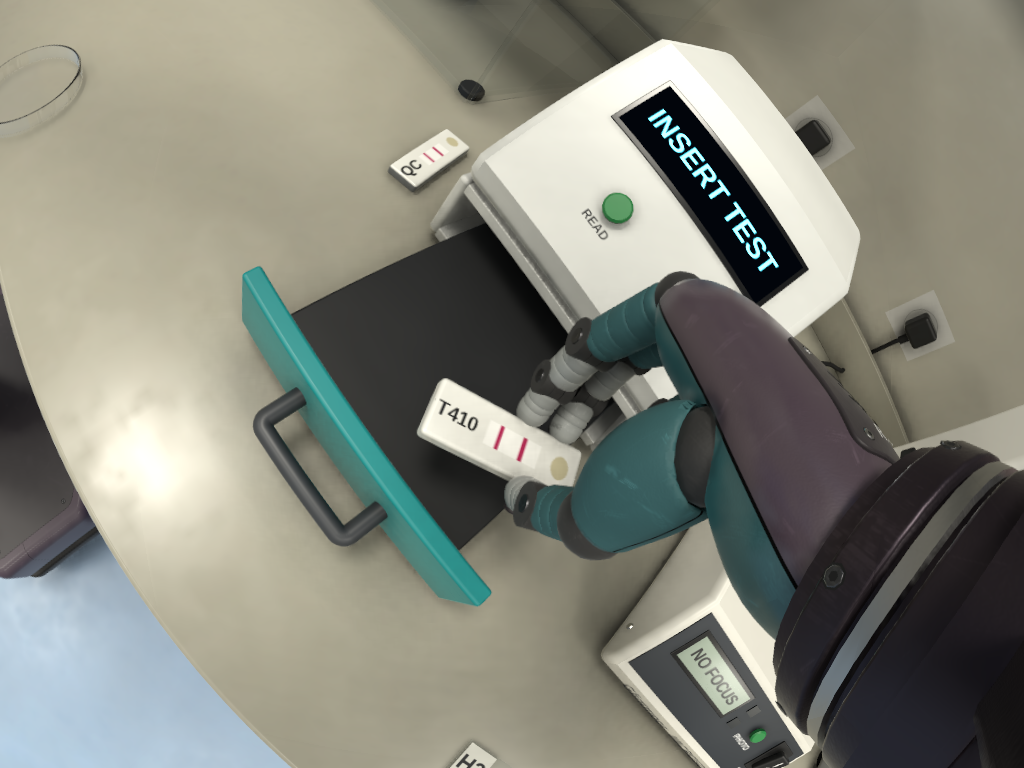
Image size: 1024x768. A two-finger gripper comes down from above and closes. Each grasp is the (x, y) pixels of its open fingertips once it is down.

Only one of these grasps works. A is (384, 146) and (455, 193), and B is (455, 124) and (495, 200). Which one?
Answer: A

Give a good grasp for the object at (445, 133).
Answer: [[405, 142], [453, 182]]

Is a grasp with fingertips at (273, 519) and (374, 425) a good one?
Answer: Yes

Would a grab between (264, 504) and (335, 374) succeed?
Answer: Yes

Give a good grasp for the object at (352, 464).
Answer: [[268, 504], [372, 430]]

